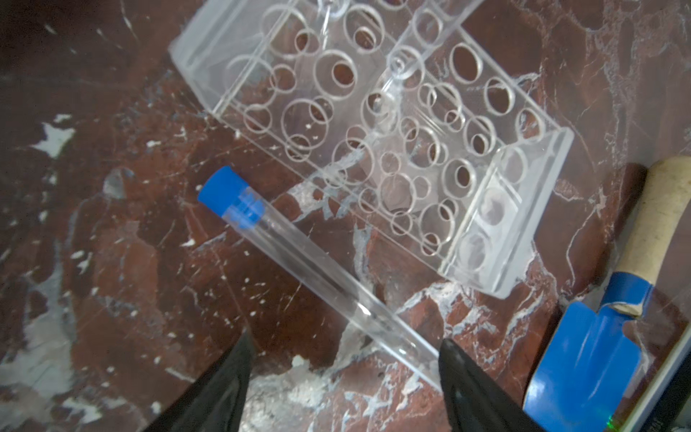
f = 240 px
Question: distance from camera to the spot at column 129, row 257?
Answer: 9.1 cm

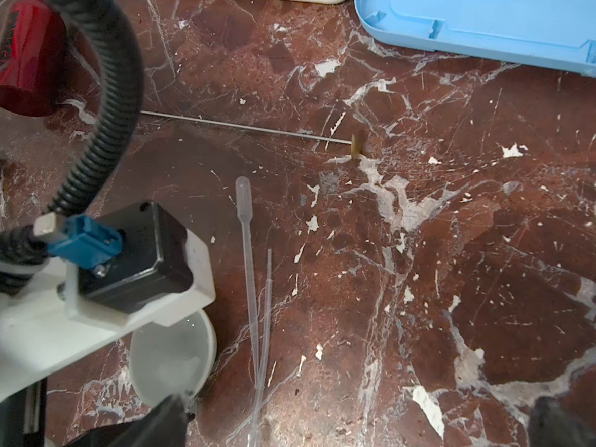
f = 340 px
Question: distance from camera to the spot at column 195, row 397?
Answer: 25.6 cm

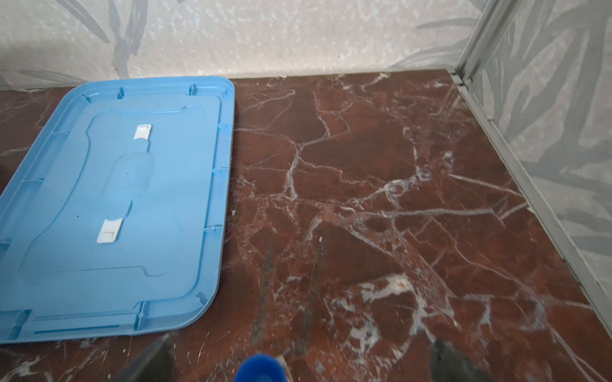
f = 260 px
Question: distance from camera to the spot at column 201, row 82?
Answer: 40.0 cm

